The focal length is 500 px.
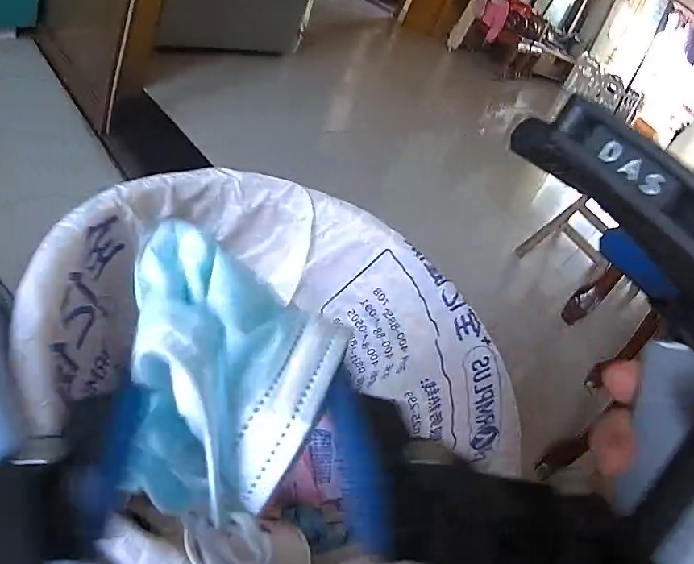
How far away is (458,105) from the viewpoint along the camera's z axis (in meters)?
2.51

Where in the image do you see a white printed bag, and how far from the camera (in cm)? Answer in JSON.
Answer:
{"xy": [416, 296], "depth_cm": 34.5}

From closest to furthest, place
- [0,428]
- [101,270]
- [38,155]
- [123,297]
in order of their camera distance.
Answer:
[0,428], [101,270], [123,297], [38,155]

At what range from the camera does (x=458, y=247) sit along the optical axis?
1.43 meters

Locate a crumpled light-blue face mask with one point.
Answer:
(205,353)

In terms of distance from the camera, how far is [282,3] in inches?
66.43

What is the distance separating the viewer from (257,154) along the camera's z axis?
51.28 inches

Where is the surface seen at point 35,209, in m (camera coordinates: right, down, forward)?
(-0.590, -0.132, 0.803)

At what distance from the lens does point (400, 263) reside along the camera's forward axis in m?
0.35

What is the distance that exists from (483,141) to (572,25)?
3.74 meters

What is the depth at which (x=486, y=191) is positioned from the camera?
182.6cm

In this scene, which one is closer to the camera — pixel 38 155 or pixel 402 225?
pixel 38 155

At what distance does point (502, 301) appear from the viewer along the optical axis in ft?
4.37

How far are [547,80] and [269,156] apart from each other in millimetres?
4799

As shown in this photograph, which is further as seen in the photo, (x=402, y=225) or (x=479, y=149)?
(x=479, y=149)

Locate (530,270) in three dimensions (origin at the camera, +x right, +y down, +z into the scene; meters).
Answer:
(0.605, -0.027, 1.543)

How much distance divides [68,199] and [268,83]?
1034 mm

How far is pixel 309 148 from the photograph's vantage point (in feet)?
4.77

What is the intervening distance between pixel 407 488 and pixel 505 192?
6.487 feet
